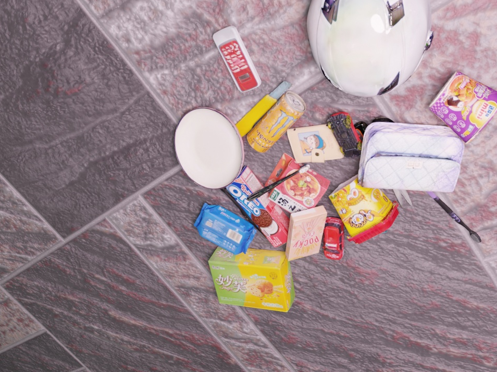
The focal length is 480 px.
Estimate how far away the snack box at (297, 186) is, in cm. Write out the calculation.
Edge pixels: (271, 173), (318, 202)
True size across the line of sight ≈ 12.9 cm
Size in pixels = √((318 - 271)² + (202 - 173)²) = 55 px
Depth = focal length · true size / size in pixels = 480 · 12.9 / 55 = 112.6 cm
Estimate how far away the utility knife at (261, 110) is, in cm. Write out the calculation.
Edge pixels: (288, 81), (238, 131)
True size across the line of sight ≈ 15.4 cm
Size in pixels = √((288 - 238)² + (131 - 81)²) = 71 px
Depth = focal length · true size / size in pixels = 480 · 15.4 / 71 = 104.1 cm
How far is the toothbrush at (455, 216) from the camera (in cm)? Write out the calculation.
Edge pixels: (430, 191), (480, 242)
True size across the line of sight ≈ 15.6 cm
Size in pixels = √((480 - 430)² + (242 - 191)²) = 71 px
Depth = focal length · true size / size in pixels = 480 · 15.6 / 71 = 105.5 cm
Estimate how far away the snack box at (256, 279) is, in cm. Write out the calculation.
Edge pixels: (213, 279), (293, 279)
True size across the line of sight ≈ 21.6 cm
Size in pixels = 293 - 213 = 80 px
Depth = focal length · true size / size in pixels = 480 · 21.6 / 80 = 129.6 cm
